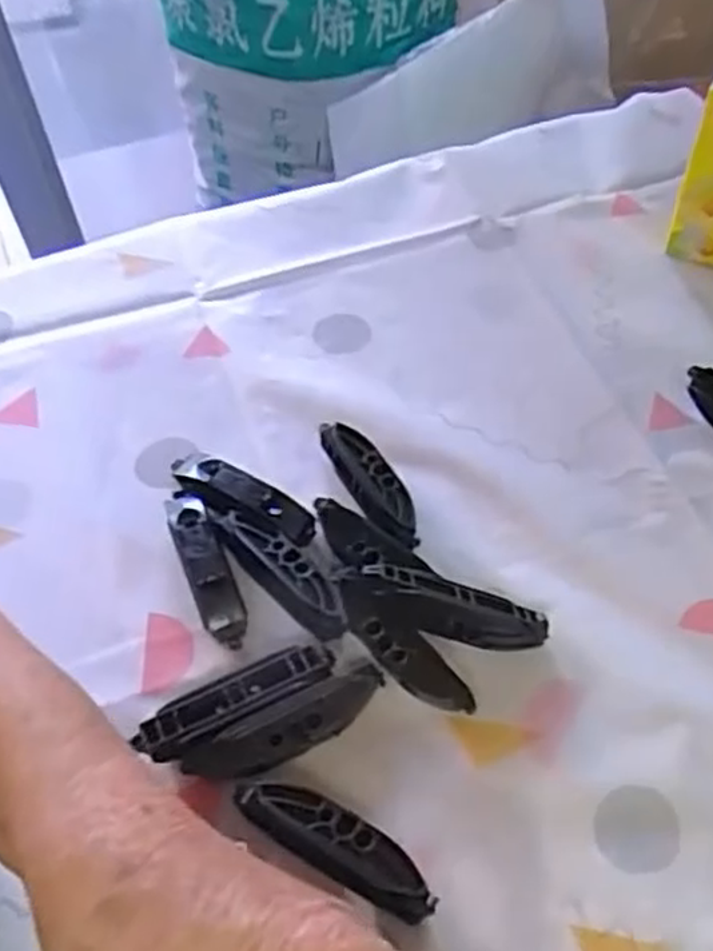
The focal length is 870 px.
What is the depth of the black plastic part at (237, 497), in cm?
41.3
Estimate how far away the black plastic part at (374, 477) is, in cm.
42.0
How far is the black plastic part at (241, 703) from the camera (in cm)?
34.7
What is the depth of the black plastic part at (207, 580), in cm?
39.2
